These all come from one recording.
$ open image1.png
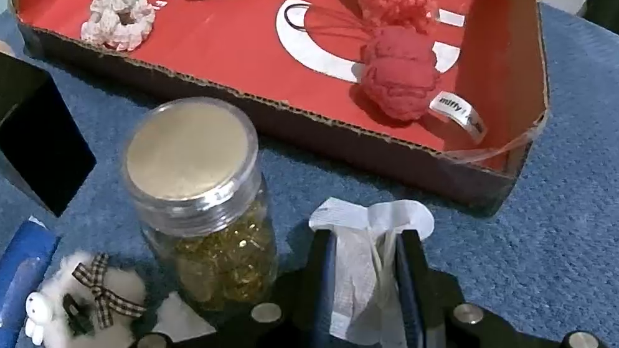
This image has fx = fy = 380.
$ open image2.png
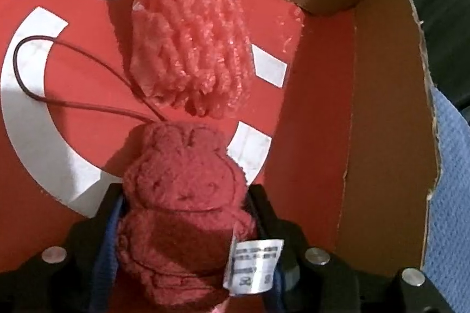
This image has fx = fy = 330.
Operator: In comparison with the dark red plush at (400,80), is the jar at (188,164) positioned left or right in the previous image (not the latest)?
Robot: left
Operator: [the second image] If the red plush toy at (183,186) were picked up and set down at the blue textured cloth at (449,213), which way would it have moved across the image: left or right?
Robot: right
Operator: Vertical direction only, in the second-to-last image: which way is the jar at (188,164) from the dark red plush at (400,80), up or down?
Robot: down
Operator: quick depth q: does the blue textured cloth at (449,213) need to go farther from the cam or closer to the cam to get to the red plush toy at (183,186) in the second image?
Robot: closer
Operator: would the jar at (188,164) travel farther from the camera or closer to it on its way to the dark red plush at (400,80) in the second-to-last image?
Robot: farther
